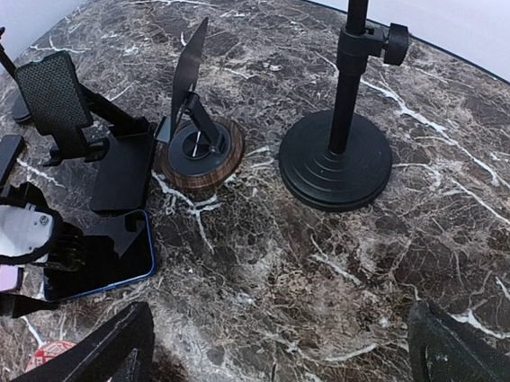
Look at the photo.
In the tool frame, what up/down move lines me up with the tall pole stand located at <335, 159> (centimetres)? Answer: down: 2.8
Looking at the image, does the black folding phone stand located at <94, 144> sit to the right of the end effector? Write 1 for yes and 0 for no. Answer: 0
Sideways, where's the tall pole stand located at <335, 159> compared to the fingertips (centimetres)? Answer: right: 5.0
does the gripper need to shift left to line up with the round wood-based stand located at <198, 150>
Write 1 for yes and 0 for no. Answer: 1
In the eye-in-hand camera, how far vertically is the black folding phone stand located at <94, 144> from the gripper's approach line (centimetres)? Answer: up: 0.5
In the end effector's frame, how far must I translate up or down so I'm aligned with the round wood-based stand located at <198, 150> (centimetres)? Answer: down: 3.0
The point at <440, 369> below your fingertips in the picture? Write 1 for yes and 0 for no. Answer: 1
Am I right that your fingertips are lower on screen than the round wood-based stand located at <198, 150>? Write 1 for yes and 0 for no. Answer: 1
